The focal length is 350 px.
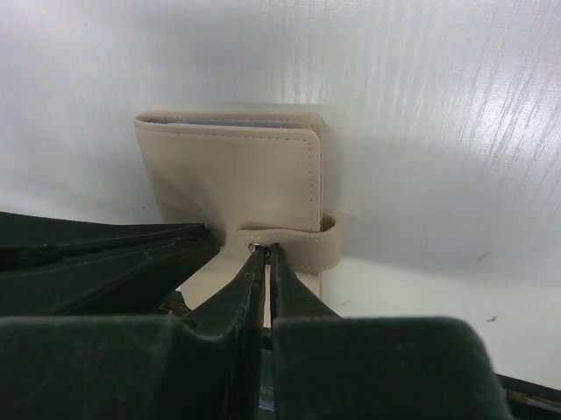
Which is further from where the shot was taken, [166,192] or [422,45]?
[166,192]

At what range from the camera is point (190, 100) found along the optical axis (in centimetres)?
13.5

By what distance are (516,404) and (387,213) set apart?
13.6 centimetres

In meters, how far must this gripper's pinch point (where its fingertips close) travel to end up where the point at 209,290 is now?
0.05

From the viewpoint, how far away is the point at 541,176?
0.377 ft

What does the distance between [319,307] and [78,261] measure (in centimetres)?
7.8

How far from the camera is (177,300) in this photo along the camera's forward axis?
21.2 cm

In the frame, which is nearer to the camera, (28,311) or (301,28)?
(28,311)

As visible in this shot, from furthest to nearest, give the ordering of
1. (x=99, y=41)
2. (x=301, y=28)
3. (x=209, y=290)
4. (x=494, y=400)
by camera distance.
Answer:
(x=209, y=290), (x=99, y=41), (x=301, y=28), (x=494, y=400)

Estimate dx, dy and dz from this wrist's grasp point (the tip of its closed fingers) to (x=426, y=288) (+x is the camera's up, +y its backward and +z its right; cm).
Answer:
(-1.4, -0.3, 7.0)

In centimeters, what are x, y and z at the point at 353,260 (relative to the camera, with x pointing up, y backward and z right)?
(-2.2, -15.4, 3.2)

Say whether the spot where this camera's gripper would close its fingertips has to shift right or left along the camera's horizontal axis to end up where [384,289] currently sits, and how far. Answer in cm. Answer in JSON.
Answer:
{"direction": "right", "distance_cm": 5.3}

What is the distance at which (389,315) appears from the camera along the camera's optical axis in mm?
166

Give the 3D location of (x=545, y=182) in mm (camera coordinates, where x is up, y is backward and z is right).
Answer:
(10, -116, 89)

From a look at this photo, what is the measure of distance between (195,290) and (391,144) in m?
0.12

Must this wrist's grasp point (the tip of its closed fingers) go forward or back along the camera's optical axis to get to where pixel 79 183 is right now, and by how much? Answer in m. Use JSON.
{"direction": "forward", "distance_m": 0.026}

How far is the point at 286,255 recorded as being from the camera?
14.5 centimetres

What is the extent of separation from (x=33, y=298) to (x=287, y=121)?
0.313ft

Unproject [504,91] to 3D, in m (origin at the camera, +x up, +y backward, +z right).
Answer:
(0.037, -0.105, 0.068)

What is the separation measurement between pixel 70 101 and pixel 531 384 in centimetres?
25.6

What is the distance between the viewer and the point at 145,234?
12.7 centimetres

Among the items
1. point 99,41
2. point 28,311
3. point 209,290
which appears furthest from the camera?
point 209,290

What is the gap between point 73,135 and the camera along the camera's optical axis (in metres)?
0.16

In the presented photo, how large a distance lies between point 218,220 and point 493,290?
4.72 inches

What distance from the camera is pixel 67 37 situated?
13.4 cm

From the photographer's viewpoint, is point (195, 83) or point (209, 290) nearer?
point (195, 83)

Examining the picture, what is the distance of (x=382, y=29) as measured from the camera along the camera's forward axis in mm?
105
